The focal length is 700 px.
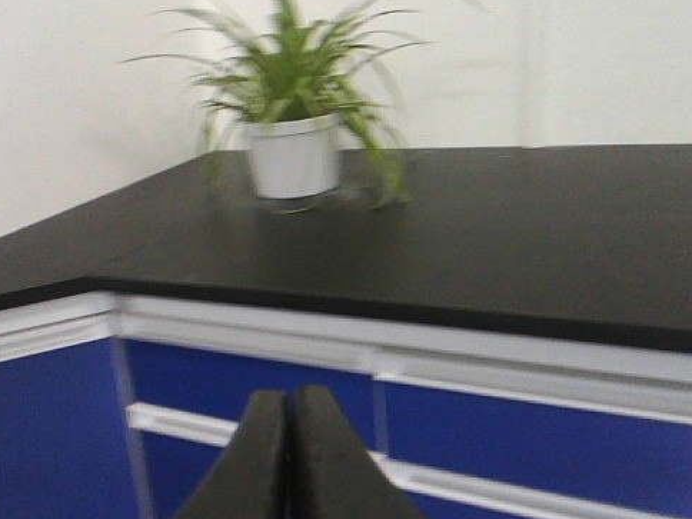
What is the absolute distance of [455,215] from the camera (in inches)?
37.85

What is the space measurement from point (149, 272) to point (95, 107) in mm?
518

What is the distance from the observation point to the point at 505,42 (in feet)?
4.341

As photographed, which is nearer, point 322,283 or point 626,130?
point 322,283

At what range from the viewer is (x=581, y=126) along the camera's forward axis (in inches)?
52.34

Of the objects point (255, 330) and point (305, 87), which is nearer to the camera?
point (255, 330)

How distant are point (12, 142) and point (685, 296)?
0.964m

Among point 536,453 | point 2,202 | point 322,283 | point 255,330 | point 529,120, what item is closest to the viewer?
point 536,453

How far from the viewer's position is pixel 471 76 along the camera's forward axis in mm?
1368

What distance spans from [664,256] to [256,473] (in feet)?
2.464

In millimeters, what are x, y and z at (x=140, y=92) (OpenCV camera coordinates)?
(-404, -331, 1368)

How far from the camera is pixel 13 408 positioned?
916mm

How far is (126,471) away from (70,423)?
0.364ft

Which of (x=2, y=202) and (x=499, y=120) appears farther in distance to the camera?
(x=499, y=120)

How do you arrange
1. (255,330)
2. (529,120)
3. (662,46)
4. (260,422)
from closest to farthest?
(260,422), (255,330), (662,46), (529,120)

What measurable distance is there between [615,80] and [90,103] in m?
0.928

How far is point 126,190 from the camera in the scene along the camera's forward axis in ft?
4.256

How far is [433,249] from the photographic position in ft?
2.764

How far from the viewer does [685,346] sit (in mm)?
630

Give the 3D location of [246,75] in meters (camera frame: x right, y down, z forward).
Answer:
(-0.161, -0.300, 1.138)

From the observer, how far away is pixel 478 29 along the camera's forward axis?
1.332m

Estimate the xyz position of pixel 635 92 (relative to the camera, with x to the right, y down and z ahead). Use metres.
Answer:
(0.498, -0.290, 1.276)

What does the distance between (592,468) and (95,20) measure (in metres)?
1.076
